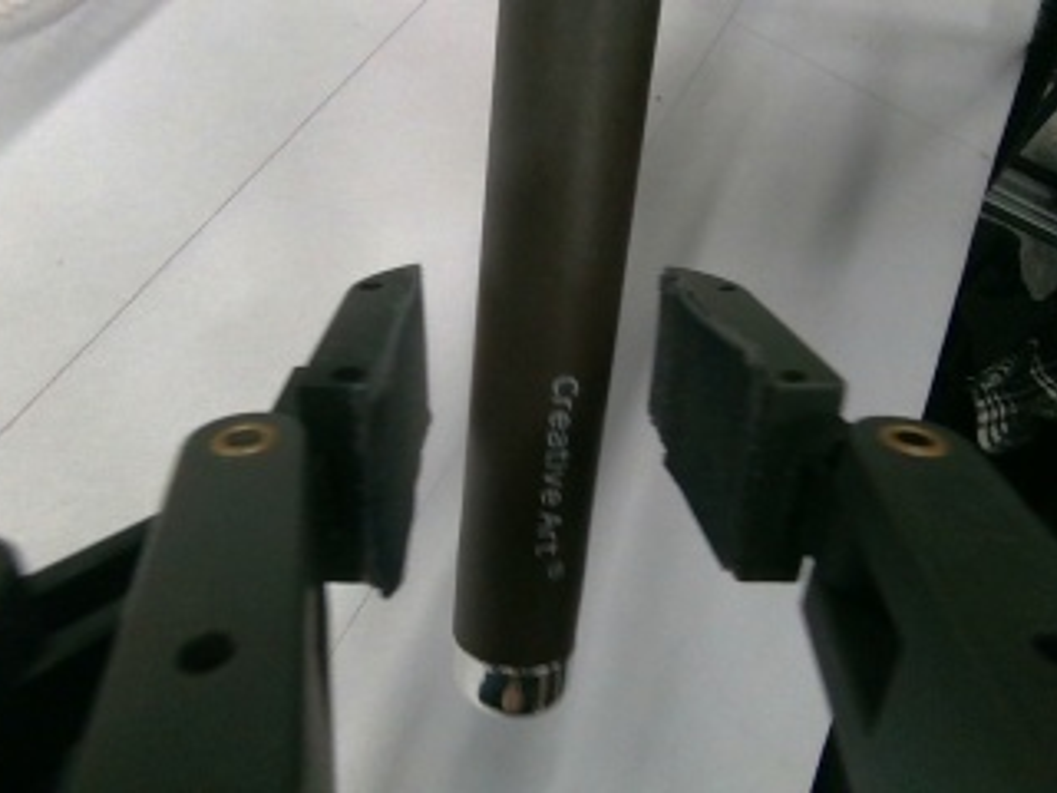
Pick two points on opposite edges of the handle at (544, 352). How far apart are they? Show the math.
True size ≈ 1.7 cm
Edges: (477, 344), (611, 361)
Size in the image = sqrt((611 - 477)^2 + (361 - 344)^2) = 135 px
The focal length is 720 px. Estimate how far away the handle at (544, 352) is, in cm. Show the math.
Depth = focal length * true size / size in the image = 720 * 1.7 / 135 = 9.1 cm
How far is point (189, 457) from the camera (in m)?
0.076
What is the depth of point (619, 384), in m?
0.195
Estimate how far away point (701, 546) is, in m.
0.180
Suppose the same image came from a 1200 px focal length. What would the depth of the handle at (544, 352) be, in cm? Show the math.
Depth = focal length * true size / size in the image = 1200 * 1.7 / 135 = 15.1 cm
